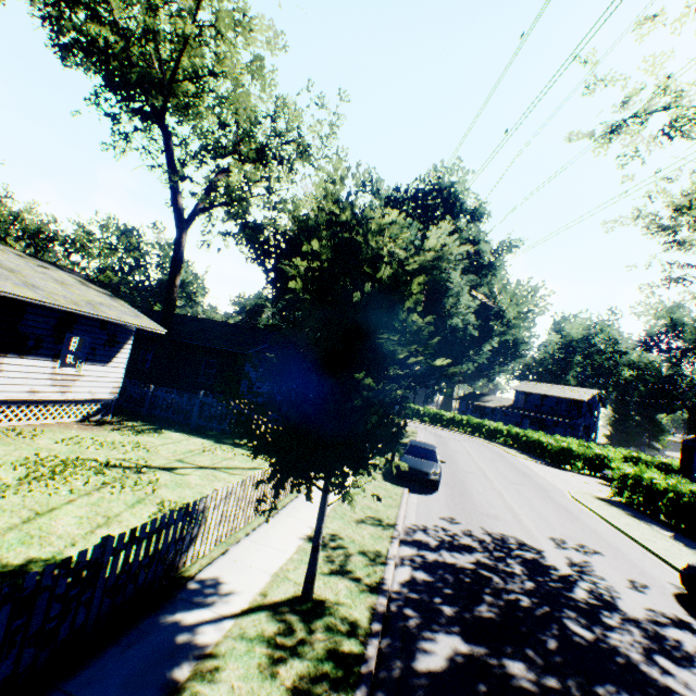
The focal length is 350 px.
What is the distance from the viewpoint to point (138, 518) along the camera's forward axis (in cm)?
780

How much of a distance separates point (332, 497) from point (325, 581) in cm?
476

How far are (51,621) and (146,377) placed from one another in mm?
18541

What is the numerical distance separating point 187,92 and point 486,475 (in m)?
28.5

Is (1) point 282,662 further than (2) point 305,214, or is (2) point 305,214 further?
(2) point 305,214

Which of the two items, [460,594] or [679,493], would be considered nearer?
[460,594]

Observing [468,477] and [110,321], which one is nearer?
[110,321]

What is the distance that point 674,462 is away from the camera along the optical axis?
38344 millimetres

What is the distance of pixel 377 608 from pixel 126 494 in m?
6.80

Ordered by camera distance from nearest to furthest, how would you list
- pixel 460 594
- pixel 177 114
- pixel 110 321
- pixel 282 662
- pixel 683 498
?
pixel 282 662 < pixel 460 594 < pixel 110 321 < pixel 683 498 < pixel 177 114

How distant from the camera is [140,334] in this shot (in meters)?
24.7

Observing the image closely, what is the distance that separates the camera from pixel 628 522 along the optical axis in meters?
15.9

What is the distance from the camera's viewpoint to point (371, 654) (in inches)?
199

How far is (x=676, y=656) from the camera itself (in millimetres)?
6652

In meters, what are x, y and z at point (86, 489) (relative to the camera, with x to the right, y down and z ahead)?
(-6.51, 3.53, 8.66)

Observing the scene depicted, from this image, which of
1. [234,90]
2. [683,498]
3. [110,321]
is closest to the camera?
[110,321]

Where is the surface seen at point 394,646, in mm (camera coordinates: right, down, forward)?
(726, 4691, 5469)

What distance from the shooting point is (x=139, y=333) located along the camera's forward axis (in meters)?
24.7

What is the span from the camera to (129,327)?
643 inches

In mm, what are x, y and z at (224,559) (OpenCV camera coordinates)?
(-2376, 4072, 6699)

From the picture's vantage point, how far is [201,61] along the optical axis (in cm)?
1859

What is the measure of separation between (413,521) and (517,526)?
431 cm

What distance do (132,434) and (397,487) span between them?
36.6 feet
